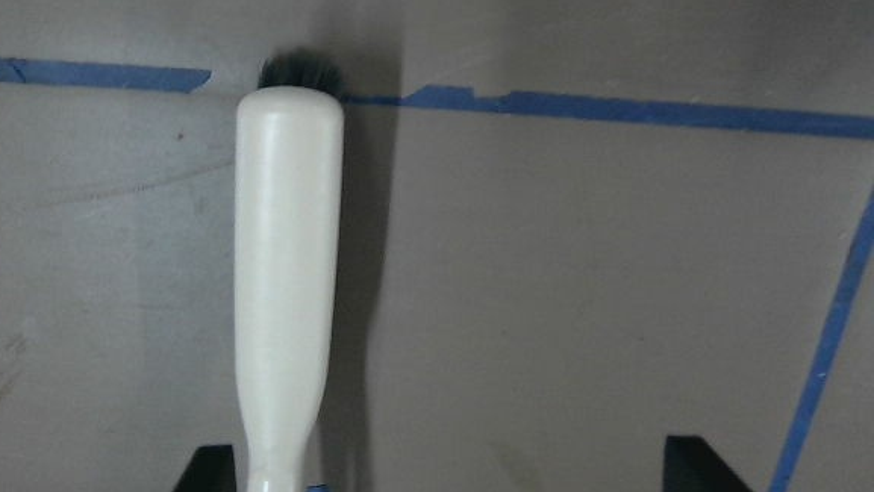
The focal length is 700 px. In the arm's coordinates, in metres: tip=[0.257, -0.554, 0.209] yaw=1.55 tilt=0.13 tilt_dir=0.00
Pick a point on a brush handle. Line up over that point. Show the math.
Brush handle: at (290, 126)
Spot straight below the gripper: (414, 219)
Error right in the picture ~ -0.052 m
Error up in the picture ~ 0.057 m
Picture right, in the arm's axes = (cos(yaw), sin(yaw)) = (cos(1.55), sin(1.55)) = (0.021, 1.000)
Picture up, in the arm's axes = (-sin(yaw), cos(yaw)) = (-1.000, 0.021)
Move = error right * picture right + error up * picture up = -0.052 * (0.021, 1.000) + 0.057 * (-1.000, 0.021) = (-0.058, -0.051) m
Goal = tip + move = (0.257, -0.554) + (-0.058, -0.051) = (0.199, -0.605) m
Length of the move = sqrt((-0.058)**2 + (-0.051)**2) = 0.077 m
Lined up to begin with (within 0.02 m)? 0.077 >= 0.02, so no
